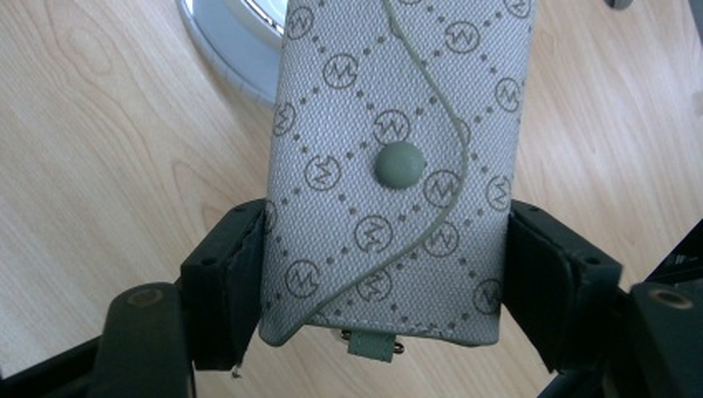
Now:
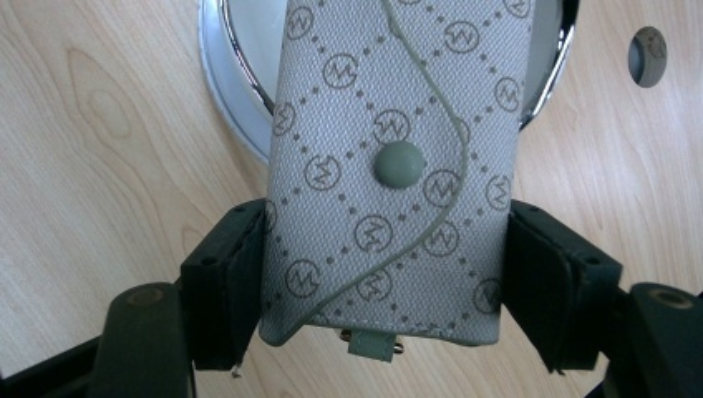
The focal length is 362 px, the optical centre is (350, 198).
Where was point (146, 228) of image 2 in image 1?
[136, 163]
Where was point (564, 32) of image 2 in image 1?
out of view
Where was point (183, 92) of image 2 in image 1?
[160, 28]
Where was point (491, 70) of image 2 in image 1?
moved
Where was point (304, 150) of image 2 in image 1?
moved
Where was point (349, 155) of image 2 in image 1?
moved
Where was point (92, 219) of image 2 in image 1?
[81, 156]
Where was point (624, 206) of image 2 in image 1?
[612, 131]
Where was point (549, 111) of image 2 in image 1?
hidden
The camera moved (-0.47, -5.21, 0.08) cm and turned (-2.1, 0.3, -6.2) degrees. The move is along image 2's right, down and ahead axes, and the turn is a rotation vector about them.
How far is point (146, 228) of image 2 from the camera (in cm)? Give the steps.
In image 1: (136, 163)
Lens distortion: small
With the camera's turn undone = (136, 163) rotated by (2.1, -0.3, 6.2) degrees = (138, 126)
Parallax in y = 126 - 228 = -102 px
Pixels from centre = 126 - 198 = -72 px
Depth = (focal length * move down - pixels from centre * move ahead) / parallax = (362 * (-5.21) - (-72) * 0.08) / (-102) = (-1886.02 - (-5.76)) / (-102) = -1880.26 / (-102) = 18.4 cm
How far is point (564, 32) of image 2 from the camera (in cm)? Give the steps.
In image 1: out of view, so can't triangulate
Depth ≈ 12.5 cm
